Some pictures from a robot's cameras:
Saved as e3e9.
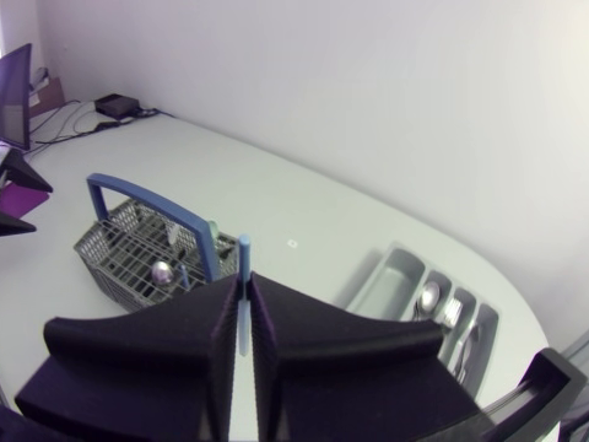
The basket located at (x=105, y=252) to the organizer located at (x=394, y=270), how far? 51 centimetres
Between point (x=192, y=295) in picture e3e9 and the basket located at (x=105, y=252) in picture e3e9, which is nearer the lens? point (x=192, y=295) in picture e3e9
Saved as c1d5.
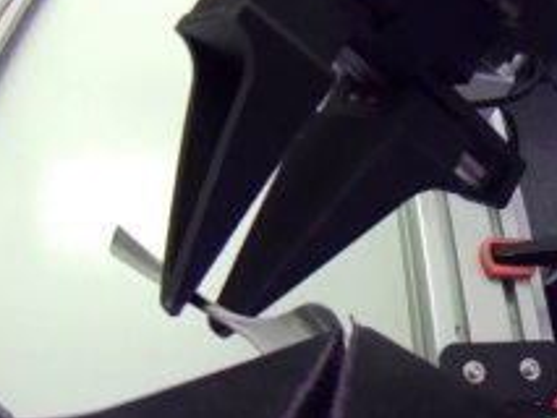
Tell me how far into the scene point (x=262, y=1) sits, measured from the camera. 13 centimetres
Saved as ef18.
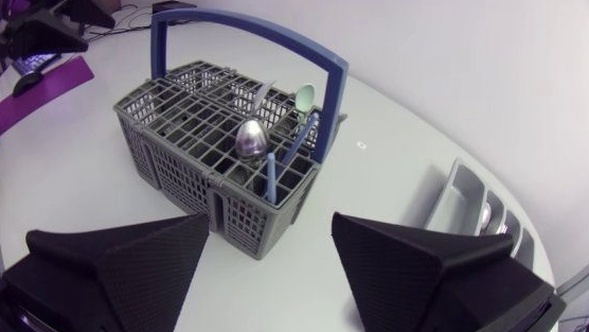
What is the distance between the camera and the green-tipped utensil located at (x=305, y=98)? 26 centimetres
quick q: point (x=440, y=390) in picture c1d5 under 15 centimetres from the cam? yep
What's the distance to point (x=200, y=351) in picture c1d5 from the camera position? 37 centimetres
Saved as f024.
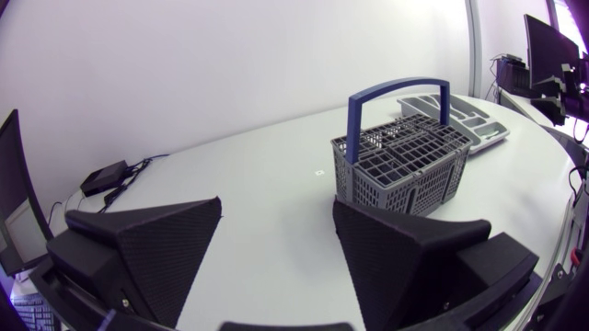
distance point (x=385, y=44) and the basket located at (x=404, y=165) 77 centimetres
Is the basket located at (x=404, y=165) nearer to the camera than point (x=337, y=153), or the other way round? the basket located at (x=404, y=165)
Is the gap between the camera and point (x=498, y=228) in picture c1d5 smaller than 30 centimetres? nope
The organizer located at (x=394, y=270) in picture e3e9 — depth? 53 centimetres
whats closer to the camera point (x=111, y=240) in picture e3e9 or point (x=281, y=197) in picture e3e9 point (x=111, y=240) in picture e3e9
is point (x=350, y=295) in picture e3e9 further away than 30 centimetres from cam yep
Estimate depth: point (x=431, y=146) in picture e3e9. 57 centimetres
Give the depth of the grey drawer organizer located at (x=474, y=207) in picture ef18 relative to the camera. 35 centimetres
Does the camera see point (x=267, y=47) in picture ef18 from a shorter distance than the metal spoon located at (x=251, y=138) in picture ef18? nope
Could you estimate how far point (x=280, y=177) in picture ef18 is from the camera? 19 centimetres
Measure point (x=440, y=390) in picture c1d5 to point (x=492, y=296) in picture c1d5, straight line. 33 centimetres
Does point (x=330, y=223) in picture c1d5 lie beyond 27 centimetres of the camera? nope
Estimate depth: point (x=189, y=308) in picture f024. 22 centimetres
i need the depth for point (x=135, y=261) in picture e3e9 33 centimetres
